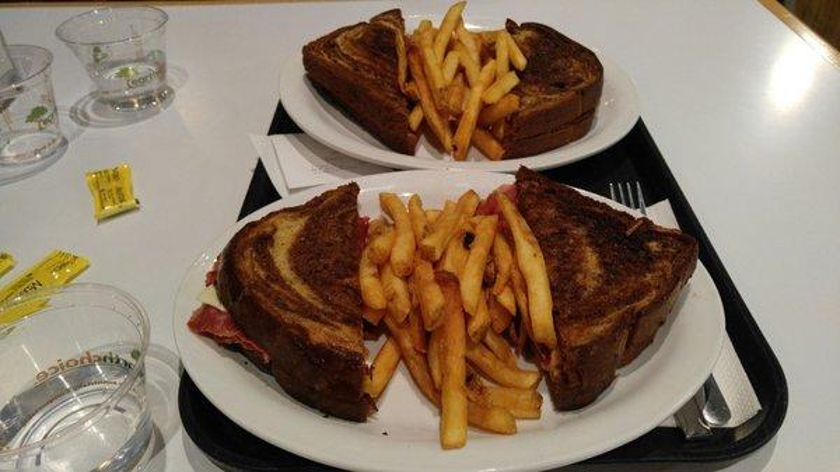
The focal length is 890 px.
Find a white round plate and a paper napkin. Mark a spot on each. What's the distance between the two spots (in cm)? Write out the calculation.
White round plate: pixel (426, 154), depth ≈ 68.4 cm
Paper napkin: pixel (727, 357), depth ≈ 49.1 cm
Offset in the image plane ≈ 20.8 cm
Depth offset = 68.4 - 49.1 = 19.3 cm
Distance = √(offset in the image plane² + depth offset²) = √(20.8² + 19.3²) = 28.4 cm
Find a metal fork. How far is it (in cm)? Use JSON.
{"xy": [710, 390], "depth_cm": 46.8}
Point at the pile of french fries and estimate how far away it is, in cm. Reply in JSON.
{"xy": [457, 308], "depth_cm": 48.1}
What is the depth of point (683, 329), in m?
0.48
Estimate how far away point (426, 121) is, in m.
0.69
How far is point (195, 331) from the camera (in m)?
0.47
